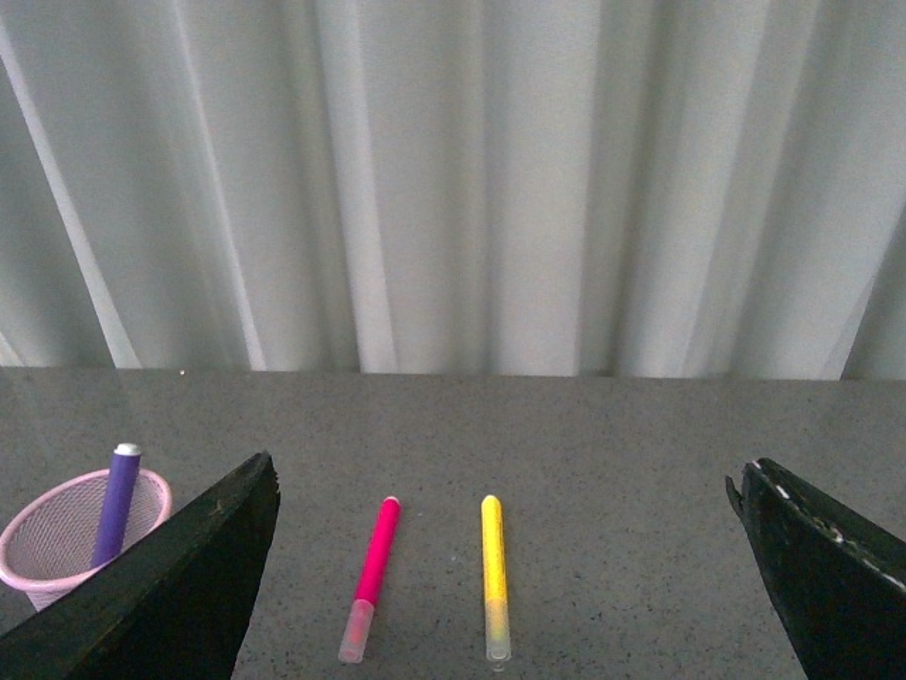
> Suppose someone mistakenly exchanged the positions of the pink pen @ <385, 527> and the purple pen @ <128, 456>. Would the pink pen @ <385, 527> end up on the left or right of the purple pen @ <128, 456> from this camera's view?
Left
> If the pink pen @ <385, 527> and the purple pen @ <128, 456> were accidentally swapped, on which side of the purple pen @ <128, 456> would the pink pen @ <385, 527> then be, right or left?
Left
